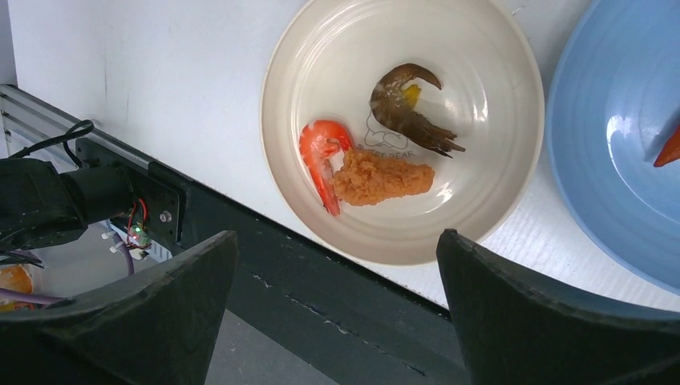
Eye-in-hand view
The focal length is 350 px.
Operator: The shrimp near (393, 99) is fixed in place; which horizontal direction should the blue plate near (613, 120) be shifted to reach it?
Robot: left
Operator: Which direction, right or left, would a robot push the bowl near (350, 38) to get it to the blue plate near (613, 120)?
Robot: right
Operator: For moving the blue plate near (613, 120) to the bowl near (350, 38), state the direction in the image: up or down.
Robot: up
